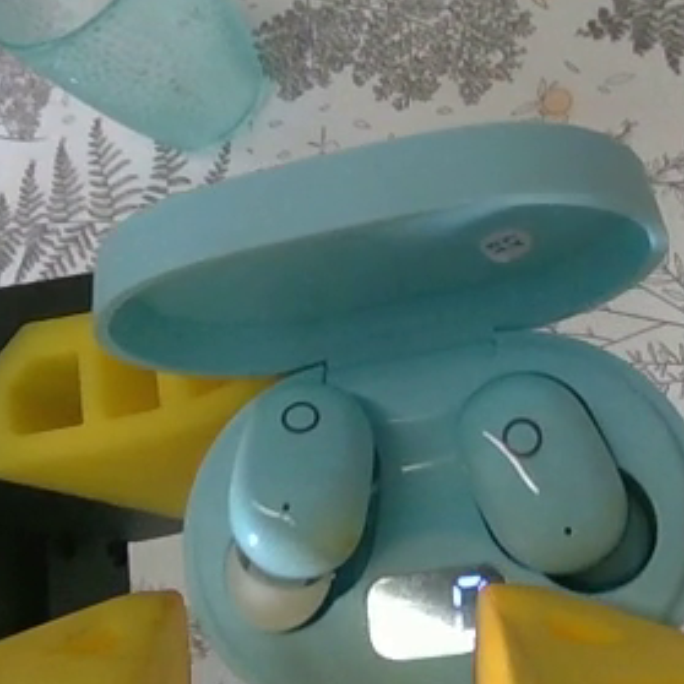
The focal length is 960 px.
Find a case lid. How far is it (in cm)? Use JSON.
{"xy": [447, 236], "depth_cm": 9.3}
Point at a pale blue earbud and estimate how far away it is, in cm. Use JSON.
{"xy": [300, 486], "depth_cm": 10.2}
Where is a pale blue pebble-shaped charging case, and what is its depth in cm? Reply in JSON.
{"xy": [388, 273], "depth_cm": 10.1}
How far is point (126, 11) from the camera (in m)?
0.31
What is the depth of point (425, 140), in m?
0.08
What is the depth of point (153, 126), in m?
0.37
